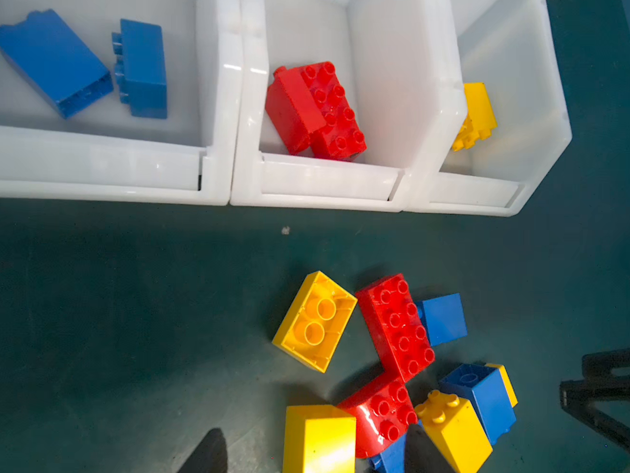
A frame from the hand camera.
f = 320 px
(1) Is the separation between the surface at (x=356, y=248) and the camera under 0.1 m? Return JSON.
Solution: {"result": false}
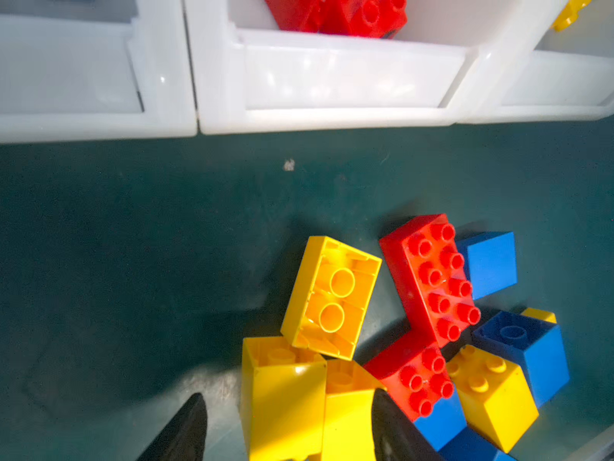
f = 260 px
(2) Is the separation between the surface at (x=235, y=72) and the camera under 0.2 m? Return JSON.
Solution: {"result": true}
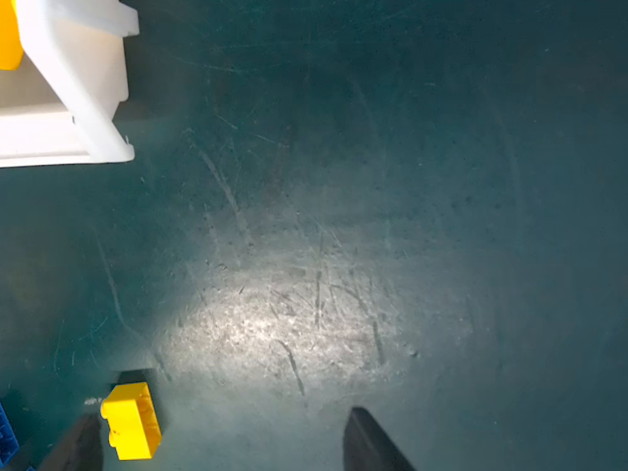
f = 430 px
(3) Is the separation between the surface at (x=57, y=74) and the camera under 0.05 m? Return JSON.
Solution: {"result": false}
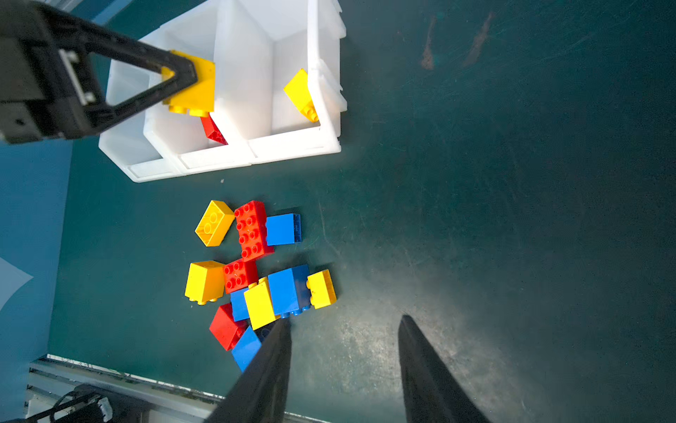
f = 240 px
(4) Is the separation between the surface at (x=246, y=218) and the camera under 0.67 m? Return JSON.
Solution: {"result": true}
